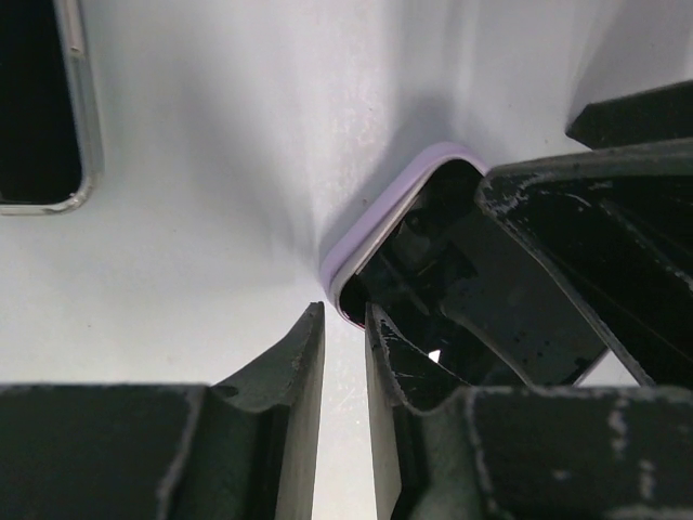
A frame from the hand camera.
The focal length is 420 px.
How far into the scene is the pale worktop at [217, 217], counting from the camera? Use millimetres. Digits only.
143
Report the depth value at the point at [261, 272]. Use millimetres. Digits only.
157
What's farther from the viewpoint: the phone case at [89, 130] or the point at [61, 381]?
point at [61, 381]
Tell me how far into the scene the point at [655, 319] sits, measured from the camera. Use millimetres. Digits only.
100
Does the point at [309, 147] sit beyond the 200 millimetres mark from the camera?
no
